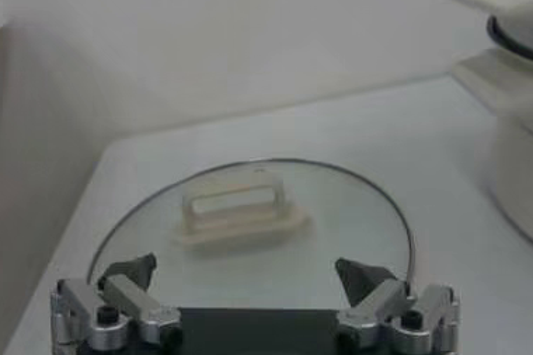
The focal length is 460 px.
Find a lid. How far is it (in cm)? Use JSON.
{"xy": [247, 229], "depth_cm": 37.4}
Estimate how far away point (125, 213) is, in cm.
48.4
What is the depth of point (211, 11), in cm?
58.2
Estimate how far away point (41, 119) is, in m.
0.649
